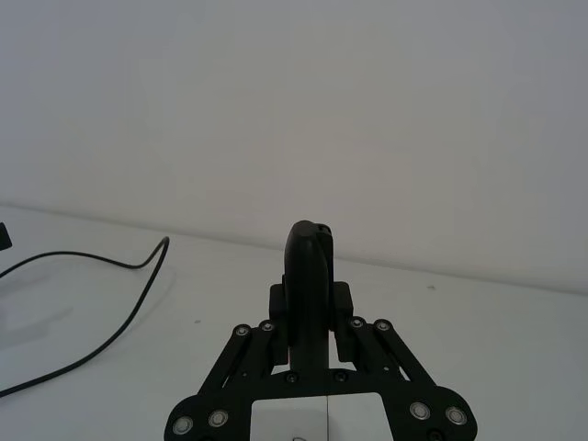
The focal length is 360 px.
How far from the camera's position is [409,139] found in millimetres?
419

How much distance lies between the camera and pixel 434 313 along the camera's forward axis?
1.223ft

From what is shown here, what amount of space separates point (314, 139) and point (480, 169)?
19.6cm

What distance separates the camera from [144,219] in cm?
58.2

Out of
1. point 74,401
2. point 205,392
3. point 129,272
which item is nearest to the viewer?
point 205,392

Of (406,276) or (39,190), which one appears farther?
(39,190)

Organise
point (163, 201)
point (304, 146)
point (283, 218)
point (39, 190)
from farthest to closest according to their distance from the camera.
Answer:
point (39, 190) > point (163, 201) > point (283, 218) > point (304, 146)

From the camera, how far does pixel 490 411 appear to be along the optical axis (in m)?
0.283

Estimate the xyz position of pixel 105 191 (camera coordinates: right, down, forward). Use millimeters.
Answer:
(-318, -48, 598)

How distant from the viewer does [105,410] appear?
0.271 meters

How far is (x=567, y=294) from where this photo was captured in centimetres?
40.3

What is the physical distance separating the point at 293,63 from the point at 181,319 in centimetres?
31.3

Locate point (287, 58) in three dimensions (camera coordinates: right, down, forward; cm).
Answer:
(-1.0, -19.3, 42.9)

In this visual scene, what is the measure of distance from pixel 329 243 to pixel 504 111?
327 mm

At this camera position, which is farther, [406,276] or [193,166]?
[193,166]

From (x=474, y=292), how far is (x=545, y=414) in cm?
14.0

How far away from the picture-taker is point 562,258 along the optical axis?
0.419 metres

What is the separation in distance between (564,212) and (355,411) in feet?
1.053

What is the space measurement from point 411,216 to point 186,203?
12.95 inches

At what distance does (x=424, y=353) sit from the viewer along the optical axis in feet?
1.076

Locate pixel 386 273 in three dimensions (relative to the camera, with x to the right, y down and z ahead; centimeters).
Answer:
(10.8, 6.3, 42.9)

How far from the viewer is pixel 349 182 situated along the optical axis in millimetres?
464

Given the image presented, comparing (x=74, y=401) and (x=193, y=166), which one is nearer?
(x=74, y=401)
